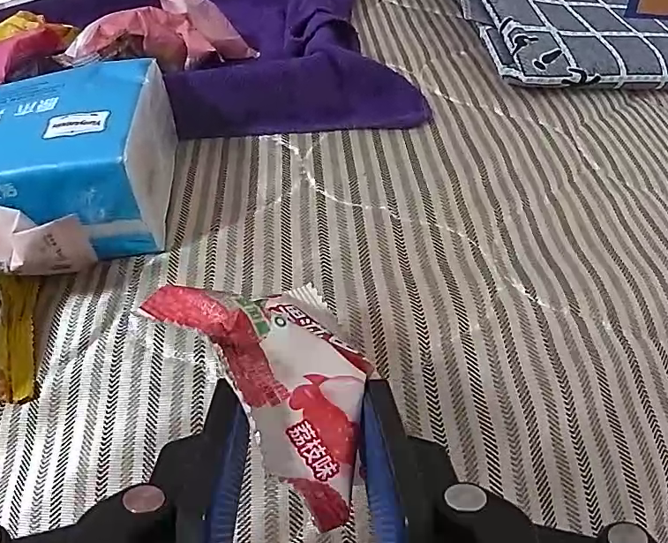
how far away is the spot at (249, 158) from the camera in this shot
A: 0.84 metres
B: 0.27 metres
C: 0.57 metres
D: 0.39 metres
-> B
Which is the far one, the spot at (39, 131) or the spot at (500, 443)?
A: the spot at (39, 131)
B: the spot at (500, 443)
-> A
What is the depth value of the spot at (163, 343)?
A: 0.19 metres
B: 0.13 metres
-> A
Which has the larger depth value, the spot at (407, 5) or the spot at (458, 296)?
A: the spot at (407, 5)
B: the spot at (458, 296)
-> A
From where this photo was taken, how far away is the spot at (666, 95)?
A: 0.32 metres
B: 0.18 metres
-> A
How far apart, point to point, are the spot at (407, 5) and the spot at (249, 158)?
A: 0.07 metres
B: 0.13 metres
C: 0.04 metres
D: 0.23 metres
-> D
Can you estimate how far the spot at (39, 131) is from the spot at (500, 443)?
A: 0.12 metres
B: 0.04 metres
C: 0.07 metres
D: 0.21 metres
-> D
